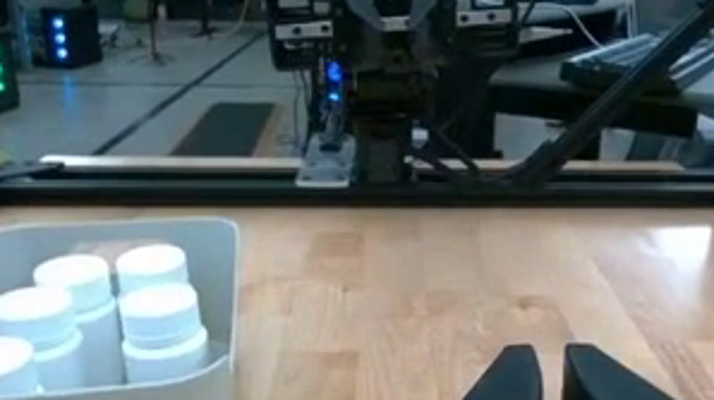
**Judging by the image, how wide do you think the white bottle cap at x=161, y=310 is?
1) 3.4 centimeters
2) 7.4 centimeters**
1

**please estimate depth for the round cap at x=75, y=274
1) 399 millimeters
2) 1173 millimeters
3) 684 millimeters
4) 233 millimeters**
1

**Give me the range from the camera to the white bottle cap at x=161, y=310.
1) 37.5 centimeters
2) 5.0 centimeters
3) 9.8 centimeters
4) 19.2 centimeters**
1

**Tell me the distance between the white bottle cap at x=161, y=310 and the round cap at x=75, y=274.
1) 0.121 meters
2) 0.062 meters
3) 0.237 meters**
2

